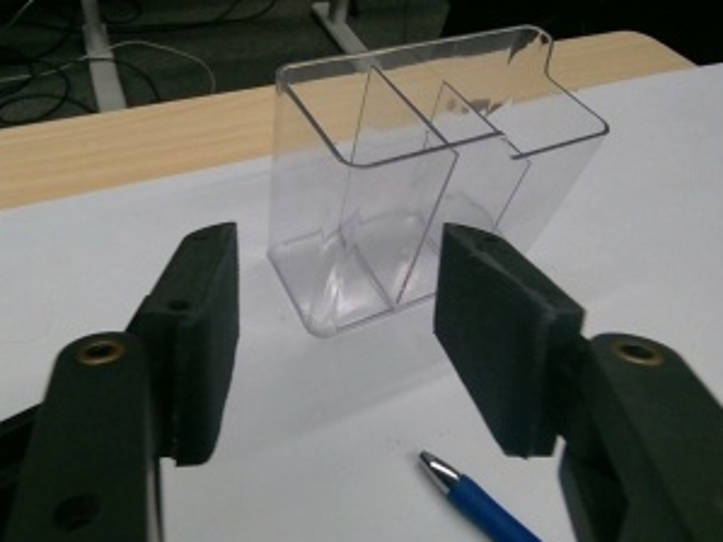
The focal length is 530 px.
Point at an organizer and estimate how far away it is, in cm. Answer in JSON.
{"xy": [434, 134], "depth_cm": 18.5}
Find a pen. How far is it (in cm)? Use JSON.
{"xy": [472, 502], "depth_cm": 19.1}
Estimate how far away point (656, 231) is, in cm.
30.6
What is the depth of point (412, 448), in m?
0.212
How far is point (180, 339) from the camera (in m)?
0.076
